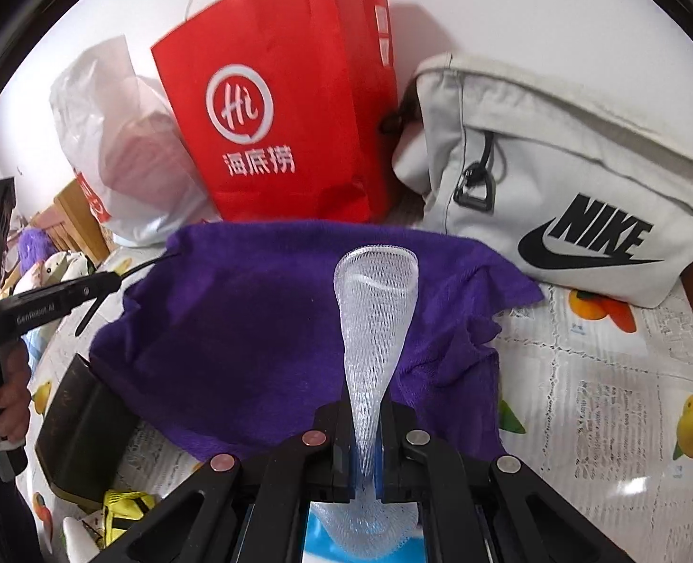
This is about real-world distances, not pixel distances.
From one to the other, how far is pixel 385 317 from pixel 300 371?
11.5 centimetres

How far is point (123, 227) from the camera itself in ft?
1.08

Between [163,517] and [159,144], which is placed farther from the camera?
[159,144]

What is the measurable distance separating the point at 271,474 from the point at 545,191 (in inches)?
8.95

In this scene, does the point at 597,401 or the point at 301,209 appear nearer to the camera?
the point at 597,401

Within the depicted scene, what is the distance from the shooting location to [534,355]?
0.596 ft

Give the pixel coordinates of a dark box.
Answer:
(84, 438)

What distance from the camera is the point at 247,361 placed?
216 millimetres

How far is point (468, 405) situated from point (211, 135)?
340 millimetres

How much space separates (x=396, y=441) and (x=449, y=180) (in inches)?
8.18

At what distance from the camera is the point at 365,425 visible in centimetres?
8.7

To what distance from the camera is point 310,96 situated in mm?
204

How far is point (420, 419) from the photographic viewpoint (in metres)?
0.16

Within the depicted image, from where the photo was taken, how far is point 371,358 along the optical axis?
0.10m

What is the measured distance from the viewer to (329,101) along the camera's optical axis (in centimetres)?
20.3

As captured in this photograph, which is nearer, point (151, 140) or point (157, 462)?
point (157, 462)

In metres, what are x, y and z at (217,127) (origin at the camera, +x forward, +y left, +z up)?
(0.255, 0.136, 0.163)

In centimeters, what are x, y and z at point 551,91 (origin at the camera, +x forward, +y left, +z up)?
(13.6, -14.0, 14.0)

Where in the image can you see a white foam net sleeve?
(373, 324)
